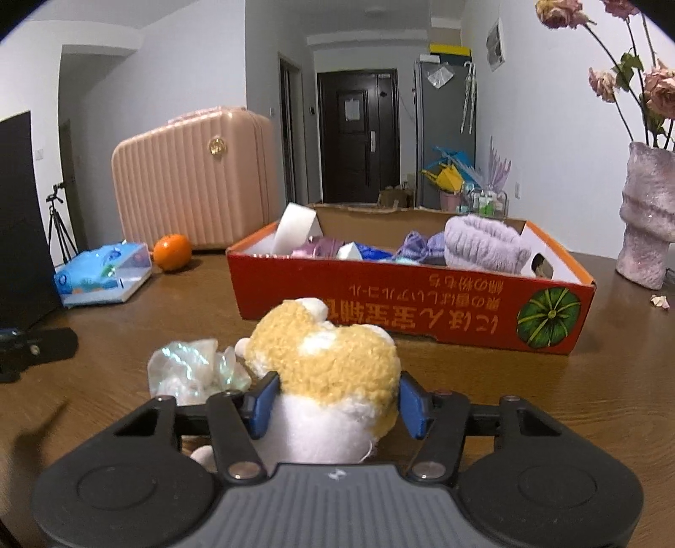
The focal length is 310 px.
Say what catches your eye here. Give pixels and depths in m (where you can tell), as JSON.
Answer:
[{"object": "white sponge block", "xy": [295, 228], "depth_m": 0.306}, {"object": "red cardboard box", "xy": [422, 304], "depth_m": 0.245}, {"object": "lilac vase", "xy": [646, 215]}, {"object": "crumpled iridescent wrap", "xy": [190, 371], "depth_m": 0.138}]

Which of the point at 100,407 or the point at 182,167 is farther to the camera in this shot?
the point at 182,167

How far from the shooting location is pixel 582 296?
19.9 centimetres

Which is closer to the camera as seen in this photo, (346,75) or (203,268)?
(203,268)

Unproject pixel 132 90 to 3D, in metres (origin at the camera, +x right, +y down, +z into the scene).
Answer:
(-2.217, -2.311, 2.232)

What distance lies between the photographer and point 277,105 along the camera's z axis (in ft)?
9.358

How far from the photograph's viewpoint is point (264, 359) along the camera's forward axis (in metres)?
0.154

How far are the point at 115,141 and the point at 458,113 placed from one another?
365.4cm

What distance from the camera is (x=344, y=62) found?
3.627 meters

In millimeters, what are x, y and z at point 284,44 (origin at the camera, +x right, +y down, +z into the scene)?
(-630, -3057, 2696)

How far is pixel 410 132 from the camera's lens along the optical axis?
4.053m

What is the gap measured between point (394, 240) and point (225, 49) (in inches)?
113.99

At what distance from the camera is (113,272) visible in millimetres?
339

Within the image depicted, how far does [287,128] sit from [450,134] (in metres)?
1.953

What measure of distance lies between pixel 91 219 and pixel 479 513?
468.5 cm

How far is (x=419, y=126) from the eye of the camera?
249.9 cm

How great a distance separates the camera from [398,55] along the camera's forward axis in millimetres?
3416

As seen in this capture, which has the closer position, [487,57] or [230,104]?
[487,57]
